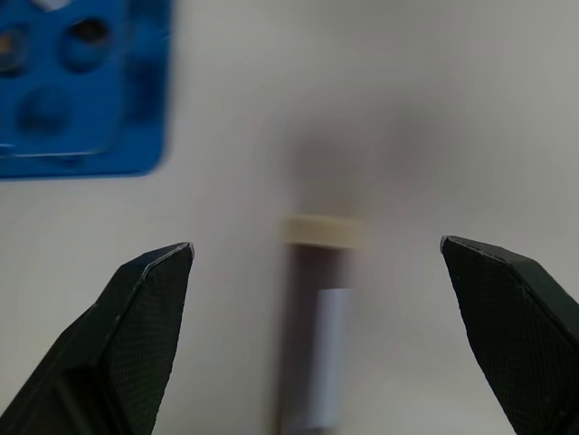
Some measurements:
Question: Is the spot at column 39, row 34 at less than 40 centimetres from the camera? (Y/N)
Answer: Y

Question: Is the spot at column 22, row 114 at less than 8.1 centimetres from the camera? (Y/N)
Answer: N

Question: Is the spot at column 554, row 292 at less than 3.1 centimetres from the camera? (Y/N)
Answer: N

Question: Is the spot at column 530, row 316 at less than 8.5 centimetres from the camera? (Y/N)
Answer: Y

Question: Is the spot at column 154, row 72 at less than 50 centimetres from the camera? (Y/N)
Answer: Y

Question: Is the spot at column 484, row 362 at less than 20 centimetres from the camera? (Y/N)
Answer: Y

